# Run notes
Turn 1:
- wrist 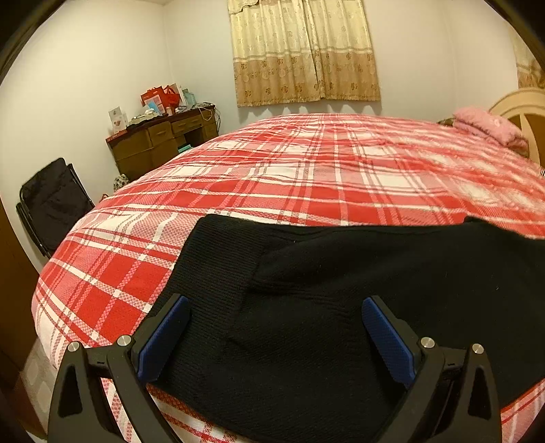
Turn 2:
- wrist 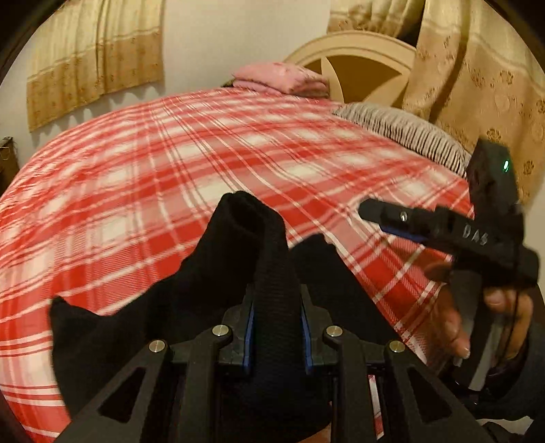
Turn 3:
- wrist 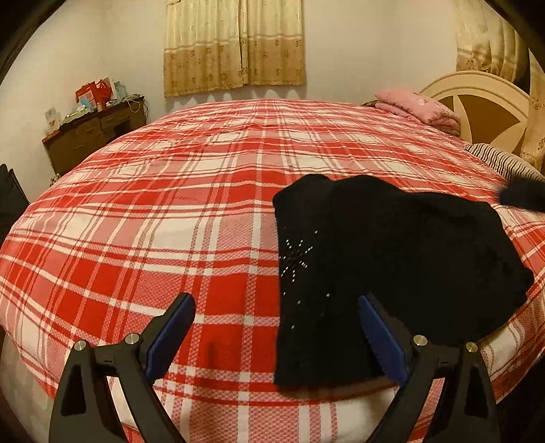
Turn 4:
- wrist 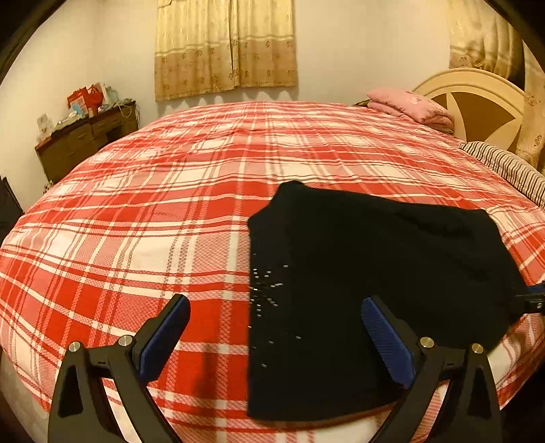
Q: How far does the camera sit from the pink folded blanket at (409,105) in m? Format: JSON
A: {"answer_m": 0.937}
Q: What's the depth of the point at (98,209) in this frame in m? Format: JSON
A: {"answer_m": 0.235}
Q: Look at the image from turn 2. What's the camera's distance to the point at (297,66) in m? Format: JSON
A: {"answer_m": 1.099}
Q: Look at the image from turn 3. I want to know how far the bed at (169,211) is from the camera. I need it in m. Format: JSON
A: {"answer_m": 0.223}
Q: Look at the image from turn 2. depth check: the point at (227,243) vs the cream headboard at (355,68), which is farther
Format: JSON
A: {"answer": "cream headboard at (355,68)"}
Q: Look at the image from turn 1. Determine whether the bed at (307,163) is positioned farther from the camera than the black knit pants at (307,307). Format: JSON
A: {"answer": true}
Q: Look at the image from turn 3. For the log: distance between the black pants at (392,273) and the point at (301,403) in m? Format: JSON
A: {"answer_m": 0.108}
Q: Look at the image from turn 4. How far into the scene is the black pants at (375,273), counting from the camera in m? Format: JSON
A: {"answer_m": 0.128}
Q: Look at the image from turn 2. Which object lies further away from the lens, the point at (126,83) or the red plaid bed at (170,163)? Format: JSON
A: {"answer": "point at (126,83)"}
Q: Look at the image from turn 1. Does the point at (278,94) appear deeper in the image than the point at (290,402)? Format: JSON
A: {"answer": true}
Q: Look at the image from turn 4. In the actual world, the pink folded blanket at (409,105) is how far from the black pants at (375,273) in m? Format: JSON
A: {"answer_m": 1.338}
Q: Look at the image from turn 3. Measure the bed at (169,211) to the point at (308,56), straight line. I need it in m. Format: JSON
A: {"answer_m": 2.349}
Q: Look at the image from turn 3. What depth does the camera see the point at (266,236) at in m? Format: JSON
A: {"answer_m": 0.190}
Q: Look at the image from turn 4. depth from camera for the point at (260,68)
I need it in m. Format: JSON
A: {"answer_m": 1.760}
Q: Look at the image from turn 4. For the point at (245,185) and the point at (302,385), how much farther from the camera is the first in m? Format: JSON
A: {"answer_m": 0.182}
